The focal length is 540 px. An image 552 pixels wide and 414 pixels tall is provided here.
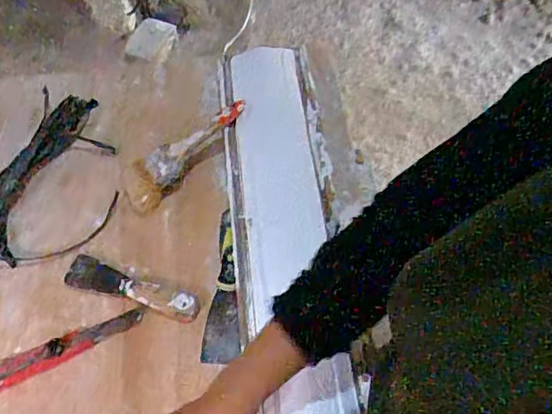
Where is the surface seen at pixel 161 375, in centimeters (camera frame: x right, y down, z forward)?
(-12.7, 18.8, 59.9)

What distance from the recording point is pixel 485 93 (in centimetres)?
175.9

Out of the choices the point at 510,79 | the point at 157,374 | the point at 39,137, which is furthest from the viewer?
the point at 510,79

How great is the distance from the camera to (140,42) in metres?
1.964

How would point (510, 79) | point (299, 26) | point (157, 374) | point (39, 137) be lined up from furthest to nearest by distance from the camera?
point (299, 26) > point (510, 79) > point (39, 137) > point (157, 374)

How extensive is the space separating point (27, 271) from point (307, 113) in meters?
0.413

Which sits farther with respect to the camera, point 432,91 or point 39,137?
point 432,91

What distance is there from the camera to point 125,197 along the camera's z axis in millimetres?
733

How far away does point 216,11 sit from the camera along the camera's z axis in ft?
6.453

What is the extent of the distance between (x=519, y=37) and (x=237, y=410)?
70.05 inches

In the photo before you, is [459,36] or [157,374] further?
[459,36]

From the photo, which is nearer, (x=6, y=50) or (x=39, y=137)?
(x=39, y=137)

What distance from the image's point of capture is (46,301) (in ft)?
2.167

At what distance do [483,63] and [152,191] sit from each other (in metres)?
1.496

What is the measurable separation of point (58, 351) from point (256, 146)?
340 millimetres

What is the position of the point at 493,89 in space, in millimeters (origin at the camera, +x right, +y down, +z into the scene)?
(713, -384, 1764)

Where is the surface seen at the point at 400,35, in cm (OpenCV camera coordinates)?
(43.6, -60.1, 188.5)

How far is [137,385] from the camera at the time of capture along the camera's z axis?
1.958 feet

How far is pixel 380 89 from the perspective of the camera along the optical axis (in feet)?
5.859

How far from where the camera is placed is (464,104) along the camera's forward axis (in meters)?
1.732

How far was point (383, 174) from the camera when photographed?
1585mm

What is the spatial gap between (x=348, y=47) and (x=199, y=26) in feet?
1.870

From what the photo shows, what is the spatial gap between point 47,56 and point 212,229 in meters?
1.704
